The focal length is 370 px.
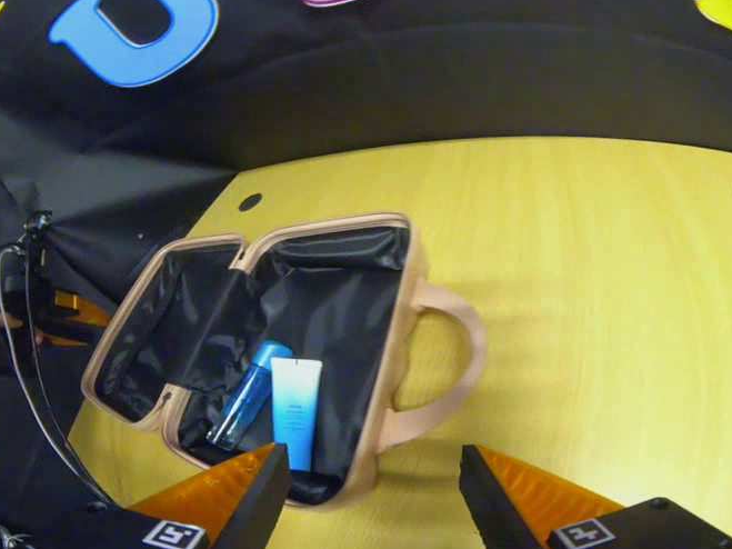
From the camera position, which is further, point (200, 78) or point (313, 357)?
point (200, 78)

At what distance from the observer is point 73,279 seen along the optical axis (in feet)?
2.442

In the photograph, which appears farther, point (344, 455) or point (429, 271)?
point (429, 271)

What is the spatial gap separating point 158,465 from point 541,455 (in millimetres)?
452

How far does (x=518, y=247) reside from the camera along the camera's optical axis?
14.95 inches

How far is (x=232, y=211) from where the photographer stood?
27.54 inches

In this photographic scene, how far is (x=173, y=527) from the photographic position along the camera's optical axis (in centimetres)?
5.9

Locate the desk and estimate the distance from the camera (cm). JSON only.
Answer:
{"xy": [652, 333], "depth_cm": 25.2}

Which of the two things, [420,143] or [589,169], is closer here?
[589,169]

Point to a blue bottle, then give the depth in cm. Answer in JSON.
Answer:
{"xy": [249, 395], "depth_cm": 35.3}

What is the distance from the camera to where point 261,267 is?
0.477 metres

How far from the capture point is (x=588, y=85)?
1.147 feet

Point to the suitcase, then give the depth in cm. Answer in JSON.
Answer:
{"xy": [308, 310], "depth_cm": 43.9}

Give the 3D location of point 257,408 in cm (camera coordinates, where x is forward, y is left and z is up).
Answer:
(35.4, 12.1, -16.6)

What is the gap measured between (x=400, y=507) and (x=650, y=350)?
10.88 inches

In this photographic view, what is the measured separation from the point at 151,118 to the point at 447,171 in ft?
1.930

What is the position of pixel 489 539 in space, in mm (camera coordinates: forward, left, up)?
(80, -41, -97)

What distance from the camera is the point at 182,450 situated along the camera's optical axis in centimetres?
27.9

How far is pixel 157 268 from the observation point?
553 millimetres

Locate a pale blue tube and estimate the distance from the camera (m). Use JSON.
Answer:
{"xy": [297, 412], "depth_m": 0.327}

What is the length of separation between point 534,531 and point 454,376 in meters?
0.252
